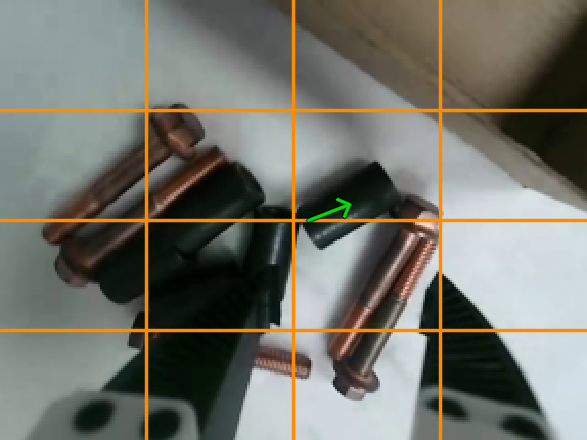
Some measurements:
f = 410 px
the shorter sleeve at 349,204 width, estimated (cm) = 1.7
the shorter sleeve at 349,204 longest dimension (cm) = 3.3
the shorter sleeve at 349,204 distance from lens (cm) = 13.7
